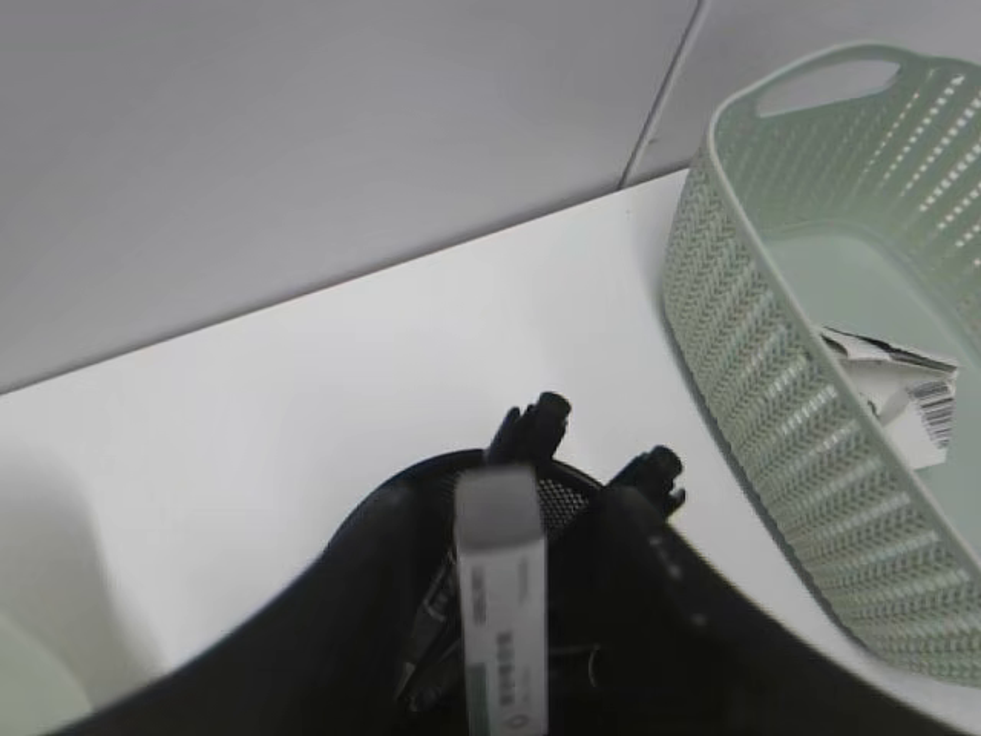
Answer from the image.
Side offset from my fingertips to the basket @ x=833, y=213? 6.1 in to the right
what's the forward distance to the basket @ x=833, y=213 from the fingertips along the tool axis 9.9 in
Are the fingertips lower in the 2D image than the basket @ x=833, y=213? yes
